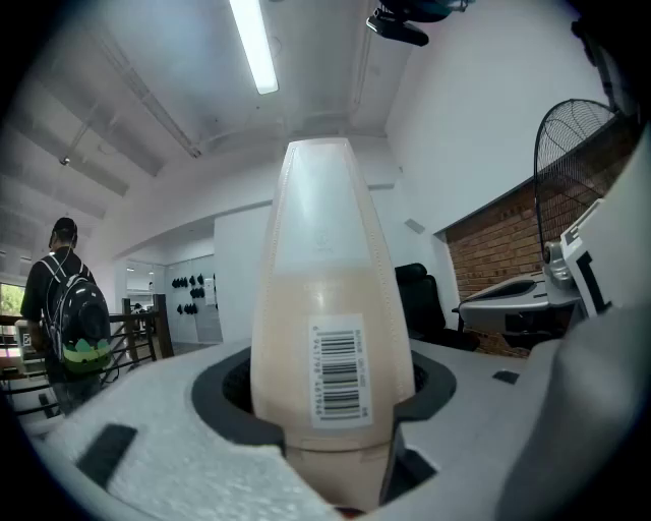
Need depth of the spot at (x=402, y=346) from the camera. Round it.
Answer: 7 centimetres
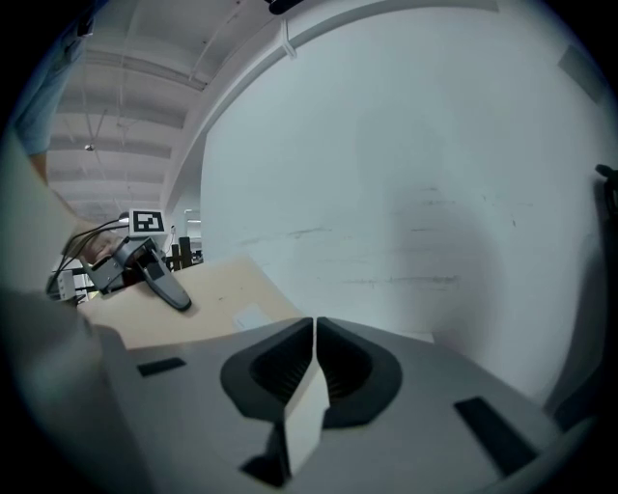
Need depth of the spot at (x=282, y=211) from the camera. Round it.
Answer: 50 centimetres
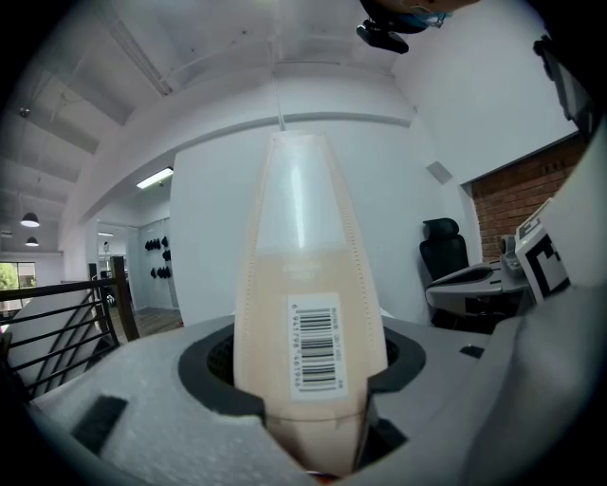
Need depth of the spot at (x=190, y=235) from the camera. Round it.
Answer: 91 centimetres
